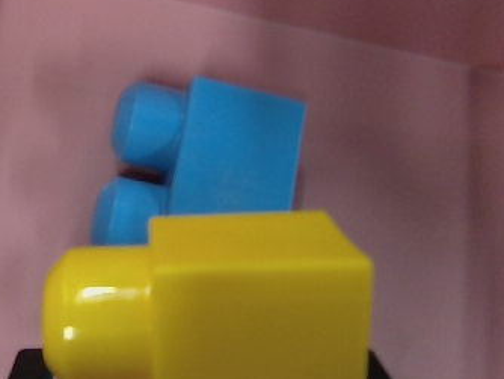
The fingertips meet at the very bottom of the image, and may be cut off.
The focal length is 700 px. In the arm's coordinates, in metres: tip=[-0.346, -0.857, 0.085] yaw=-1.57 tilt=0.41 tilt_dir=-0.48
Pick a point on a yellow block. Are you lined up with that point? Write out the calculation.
Yellow block: at (212, 342)
Where the gripper would land: (203, 376)
Gap right in the image ≈ -0.009 m
Gap up in the image ≈ 0.009 m
Image right, in the arm's axes = (cos(yaw), sin(yaw)) = (cos(-1.57), sin(-1.57)) = (0.001, -1.000)
Image up, in the arm's axes = (-sin(yaw), cos(yaw)) = (1.000, 0.001)
Move = gap right × image right + gap up × image up = -0.009 × (0.001, -1.000) + 0.009 × (1.000, 0.001) = (0.009, 0.009) m
New position = tip + move = (-0.346, -0.857) + (0.009, 0.009) = (-0.337, -0.848) m
Length of the move = √(0.009² + 0.009²) = 0.013 m
Lined up (within 0.02 m)? 0.013 < 0.02, so yes
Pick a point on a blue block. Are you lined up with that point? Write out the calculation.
Blue block: at (230, 151)
Where the gripper would land: (203, 376)
Gap right in the image ≈ 0.023 m
Gap up in the image ≈ 0.062 m
Image right, in the arm's axes = (cos(yaw), sin(yaw)) = (cos(-1.57), sin(-1.57)) = (0.001, -1.000)
Image up, in the arm's axes = (-sin(yaw), cos(yaw)) = (1.000, 0.001)
Move = gap right × image right + gap up × image up = 0.023 × (0.001, -1.000) + 0.062 × (1.000, 0.001) = (0.062, -0.023) m
New position = tip + move = (-0.346, -0.857) + (0.062, -0.023) = (-0.284, -0.880) m
Length of the move = √(0.062² + (-0.023)²) = 0.066 m
Lined up (within 0.02 m)? 0.066 ≥ 0.02, so no
